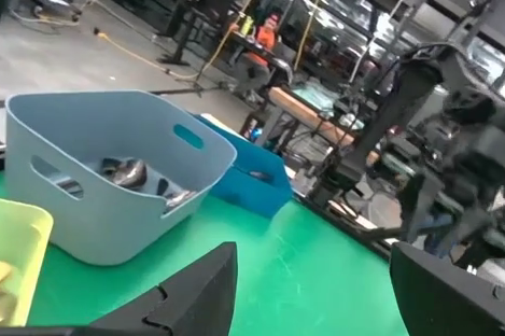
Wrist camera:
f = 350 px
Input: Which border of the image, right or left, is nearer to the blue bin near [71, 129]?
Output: Left.
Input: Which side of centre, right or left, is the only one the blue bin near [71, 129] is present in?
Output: Left.
